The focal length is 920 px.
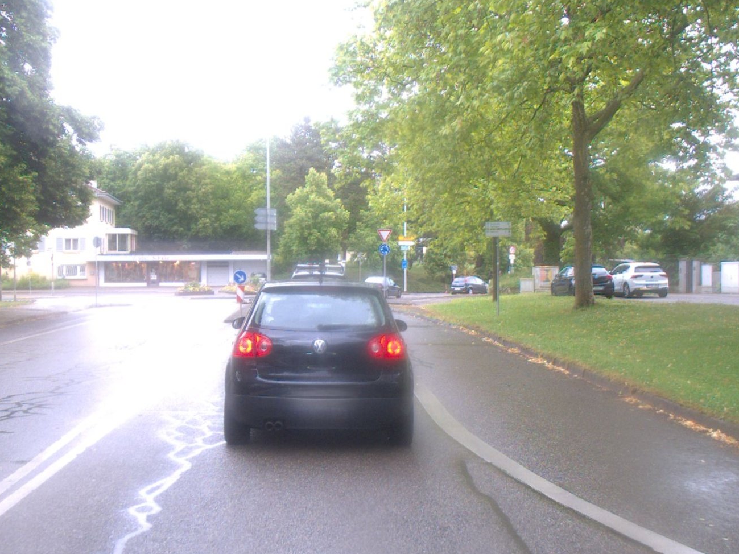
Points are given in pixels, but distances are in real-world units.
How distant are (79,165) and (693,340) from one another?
86.8ft

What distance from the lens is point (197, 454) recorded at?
778 centimetres

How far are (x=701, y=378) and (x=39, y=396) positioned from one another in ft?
28.7

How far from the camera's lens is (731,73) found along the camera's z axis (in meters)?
28.5

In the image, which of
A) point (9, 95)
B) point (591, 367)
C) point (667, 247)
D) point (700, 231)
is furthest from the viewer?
point (667, 247)

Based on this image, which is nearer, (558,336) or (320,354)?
(320,354)

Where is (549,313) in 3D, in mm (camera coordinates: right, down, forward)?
(5466, 1057, 28302)

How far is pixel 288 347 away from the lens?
25.3 ft

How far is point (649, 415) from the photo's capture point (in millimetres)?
11063

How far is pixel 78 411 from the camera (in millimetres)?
10303

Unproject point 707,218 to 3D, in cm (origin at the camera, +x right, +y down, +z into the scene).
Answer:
(1957, -327, 5456)

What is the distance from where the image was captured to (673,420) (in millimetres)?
10646

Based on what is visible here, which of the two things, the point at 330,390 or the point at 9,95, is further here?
the point at 9,95

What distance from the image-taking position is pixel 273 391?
25.2ft

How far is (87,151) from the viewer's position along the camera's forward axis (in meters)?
40.4

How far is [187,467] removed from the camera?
296 inches

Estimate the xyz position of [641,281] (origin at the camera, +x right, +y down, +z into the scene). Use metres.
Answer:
(11.59, 0.17, 39.95)

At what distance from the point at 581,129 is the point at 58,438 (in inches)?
890

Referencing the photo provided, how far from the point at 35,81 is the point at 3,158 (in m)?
3.86

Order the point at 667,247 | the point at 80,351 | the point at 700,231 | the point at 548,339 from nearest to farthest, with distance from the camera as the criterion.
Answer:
the point at 80,351 < the point at 548,339 < the point at 700,231 < the point at 667,247

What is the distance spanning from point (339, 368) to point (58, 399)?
17.1ft

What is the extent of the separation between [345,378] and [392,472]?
835 mm

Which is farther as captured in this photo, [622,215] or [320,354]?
[622,215]
